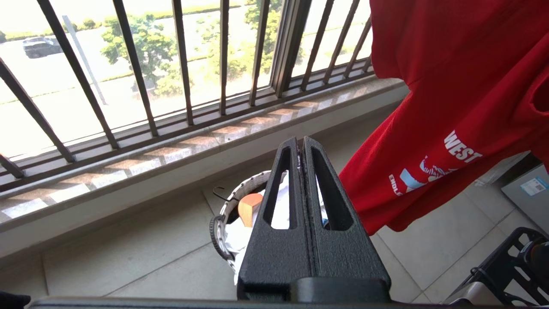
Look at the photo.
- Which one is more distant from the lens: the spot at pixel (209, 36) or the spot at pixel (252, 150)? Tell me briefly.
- The spot at pixel (252, 150).
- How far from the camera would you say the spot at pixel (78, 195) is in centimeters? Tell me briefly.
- About 86.7 centimeters from the camera.
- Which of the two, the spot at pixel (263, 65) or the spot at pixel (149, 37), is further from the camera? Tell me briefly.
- The spot at pixel (263, 65) is more distant.
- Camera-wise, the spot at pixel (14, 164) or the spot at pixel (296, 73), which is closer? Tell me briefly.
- Going with the spot at pixel (14, 164).
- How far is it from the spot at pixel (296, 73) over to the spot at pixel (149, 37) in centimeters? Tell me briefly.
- Somewhere around 62.8 centimeters.
